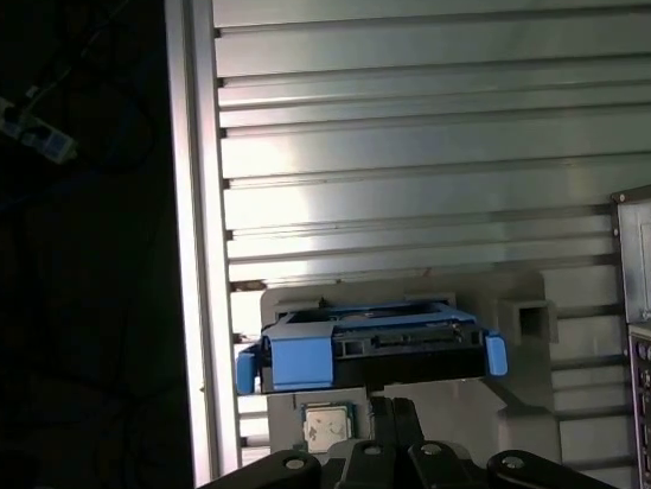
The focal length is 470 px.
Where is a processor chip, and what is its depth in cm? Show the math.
Pixel: (326, 421)
Edge pixels: (304, 429), (351, 429)
Apparent span = 351 − 304 = 47 px
True span ≈ 3.4 cm
Distance = focal length × true span / apparent span = 470 × 3.4 / 47 = 34.0 cm
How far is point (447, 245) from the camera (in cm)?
36.7
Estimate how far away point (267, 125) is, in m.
0.37
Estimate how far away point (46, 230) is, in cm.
116.5
